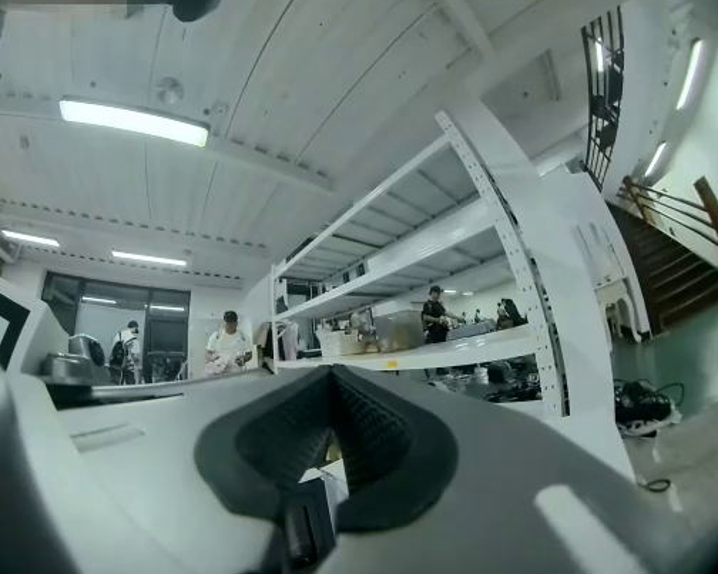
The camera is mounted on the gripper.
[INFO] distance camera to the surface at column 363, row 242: 5.3 ft
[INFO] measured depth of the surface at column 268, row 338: 14.2 ft
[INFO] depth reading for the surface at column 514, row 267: 1.9 ft
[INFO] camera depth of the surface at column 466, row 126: 3.5 ft
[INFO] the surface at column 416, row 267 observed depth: 3.5 ft
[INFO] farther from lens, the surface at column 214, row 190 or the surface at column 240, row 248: the surface at column 240, row 248
